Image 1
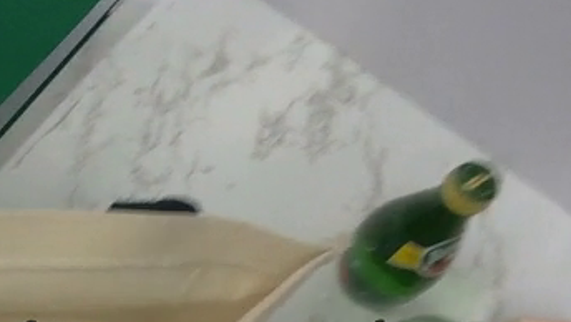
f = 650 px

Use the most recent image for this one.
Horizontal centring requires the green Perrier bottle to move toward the left.
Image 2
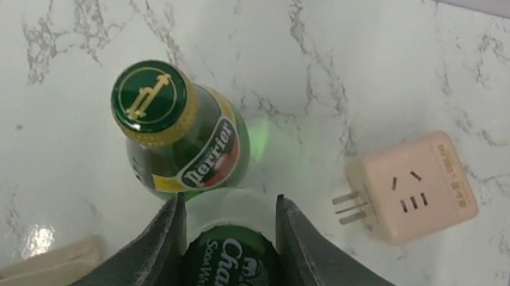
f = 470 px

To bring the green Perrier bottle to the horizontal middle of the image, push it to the right.
